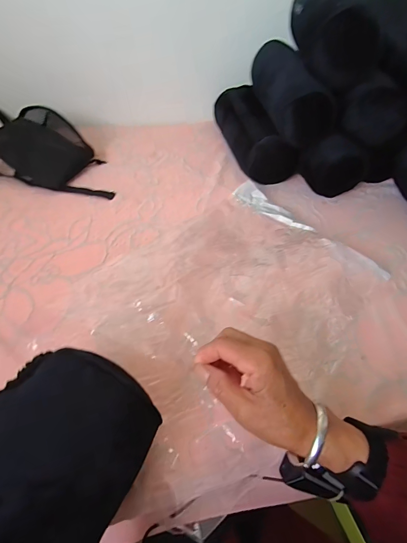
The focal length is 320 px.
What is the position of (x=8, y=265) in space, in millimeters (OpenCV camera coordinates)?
(-295, -9, 483)

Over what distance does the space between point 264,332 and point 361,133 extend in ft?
1.51

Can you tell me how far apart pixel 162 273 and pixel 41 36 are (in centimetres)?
88.0

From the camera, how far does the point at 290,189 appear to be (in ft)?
2.23

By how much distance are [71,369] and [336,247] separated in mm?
416

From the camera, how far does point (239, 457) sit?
0.34 meters

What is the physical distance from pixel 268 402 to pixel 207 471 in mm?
129

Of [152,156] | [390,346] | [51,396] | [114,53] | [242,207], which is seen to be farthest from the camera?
[114,53]

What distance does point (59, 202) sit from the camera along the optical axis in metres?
0.59

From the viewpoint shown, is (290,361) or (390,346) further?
(390,346)

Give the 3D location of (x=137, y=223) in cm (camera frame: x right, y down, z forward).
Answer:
(-11.8, -8.5, 57.2)

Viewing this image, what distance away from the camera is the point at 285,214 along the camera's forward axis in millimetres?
573

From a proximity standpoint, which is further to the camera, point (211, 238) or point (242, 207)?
point (242, 207)

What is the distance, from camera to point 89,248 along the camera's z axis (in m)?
0.53

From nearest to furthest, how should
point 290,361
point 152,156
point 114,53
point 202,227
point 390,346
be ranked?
point 290,361
point 390,346
point 202,227
point 152,156
point 114,53

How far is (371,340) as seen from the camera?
44.3 cm

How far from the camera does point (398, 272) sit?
540mm

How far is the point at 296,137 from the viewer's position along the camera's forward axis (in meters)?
0.60

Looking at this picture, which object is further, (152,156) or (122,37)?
(122,37)

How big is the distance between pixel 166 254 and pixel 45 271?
0.20 m

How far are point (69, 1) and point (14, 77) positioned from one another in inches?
9.86

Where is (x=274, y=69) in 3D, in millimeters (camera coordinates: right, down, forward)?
(146, -414, 652)

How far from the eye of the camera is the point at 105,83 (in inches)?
38.61
